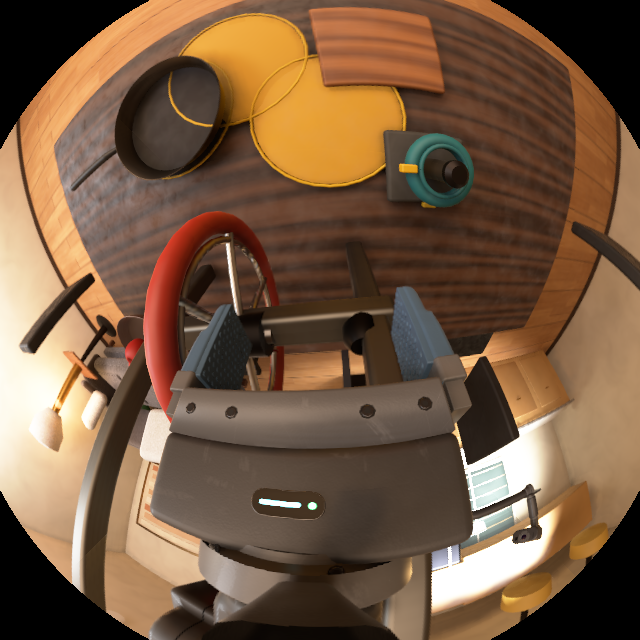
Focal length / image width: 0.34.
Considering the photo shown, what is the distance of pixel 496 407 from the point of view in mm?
641

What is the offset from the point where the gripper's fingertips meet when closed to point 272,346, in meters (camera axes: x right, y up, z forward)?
(-0.061, -0.036, 0.157)

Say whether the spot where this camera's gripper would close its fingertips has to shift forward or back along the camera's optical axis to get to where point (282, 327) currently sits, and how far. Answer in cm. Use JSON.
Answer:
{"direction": "forward", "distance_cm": 13.2}

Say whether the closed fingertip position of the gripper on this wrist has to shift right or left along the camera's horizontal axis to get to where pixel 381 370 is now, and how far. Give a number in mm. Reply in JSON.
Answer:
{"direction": "right", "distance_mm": 59}

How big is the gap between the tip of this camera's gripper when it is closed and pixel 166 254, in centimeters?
12.8

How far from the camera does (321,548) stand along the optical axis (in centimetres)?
3.1

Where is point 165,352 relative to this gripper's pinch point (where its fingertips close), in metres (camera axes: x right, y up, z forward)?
(-0.105, -0.023, -0.007)

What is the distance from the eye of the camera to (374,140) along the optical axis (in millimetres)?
280

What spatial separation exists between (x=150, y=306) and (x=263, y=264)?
0.824 feet

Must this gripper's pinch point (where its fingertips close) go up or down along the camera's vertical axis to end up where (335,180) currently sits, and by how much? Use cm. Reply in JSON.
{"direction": "up", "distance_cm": 25.0}

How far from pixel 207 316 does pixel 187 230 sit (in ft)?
0.28

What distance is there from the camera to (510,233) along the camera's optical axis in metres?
0.36

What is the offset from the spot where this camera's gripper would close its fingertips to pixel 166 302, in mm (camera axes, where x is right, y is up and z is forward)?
(-107, 12, -2)

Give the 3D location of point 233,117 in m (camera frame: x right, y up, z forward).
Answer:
(-0.153, 0.357, 0.245)

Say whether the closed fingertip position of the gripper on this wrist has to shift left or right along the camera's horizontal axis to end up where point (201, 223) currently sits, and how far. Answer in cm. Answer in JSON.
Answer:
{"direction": "left", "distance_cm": 10.9}

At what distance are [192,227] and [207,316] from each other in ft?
0.28

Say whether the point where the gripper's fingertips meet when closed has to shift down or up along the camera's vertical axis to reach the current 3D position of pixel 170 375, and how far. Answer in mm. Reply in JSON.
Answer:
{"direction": "down", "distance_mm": 39}

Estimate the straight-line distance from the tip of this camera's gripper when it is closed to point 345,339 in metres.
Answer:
0.12

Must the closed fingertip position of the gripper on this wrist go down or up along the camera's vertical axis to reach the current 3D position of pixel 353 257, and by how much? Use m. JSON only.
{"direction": "up", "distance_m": 0.107}

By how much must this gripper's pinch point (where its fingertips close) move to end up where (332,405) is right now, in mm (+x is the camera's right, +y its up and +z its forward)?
(7, -26, -70)
